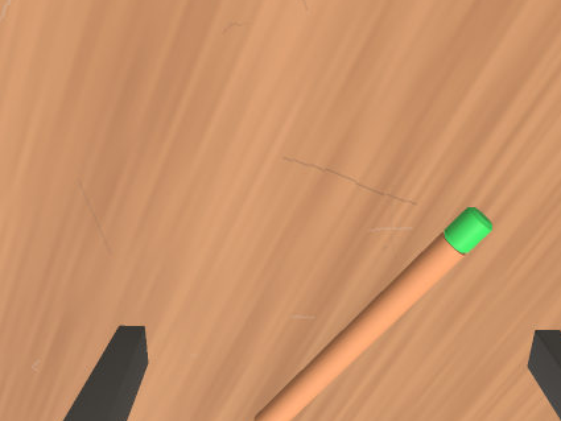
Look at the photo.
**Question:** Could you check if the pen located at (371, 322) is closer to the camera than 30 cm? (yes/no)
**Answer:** yes

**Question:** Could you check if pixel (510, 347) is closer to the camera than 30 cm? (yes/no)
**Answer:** yes

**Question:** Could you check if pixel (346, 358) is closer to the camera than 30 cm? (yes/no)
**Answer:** yes

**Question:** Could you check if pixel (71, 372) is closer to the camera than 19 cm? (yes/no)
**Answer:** yes

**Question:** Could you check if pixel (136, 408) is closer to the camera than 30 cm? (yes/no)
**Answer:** yes

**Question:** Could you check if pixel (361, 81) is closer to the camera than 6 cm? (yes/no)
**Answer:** no

